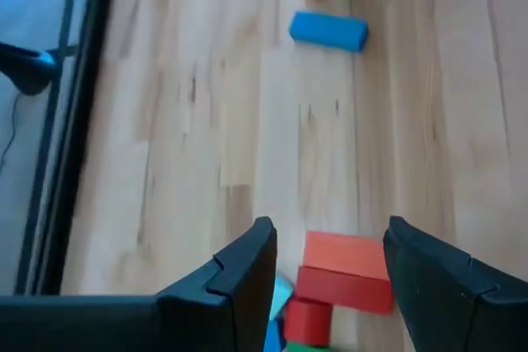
**Question:** How far away from the fingertips is the blue bar in cm?
**Answer:** 25.2

**Question:** Fingertips: closer than 10 centimetres to the red blocks?
**Answer:** No

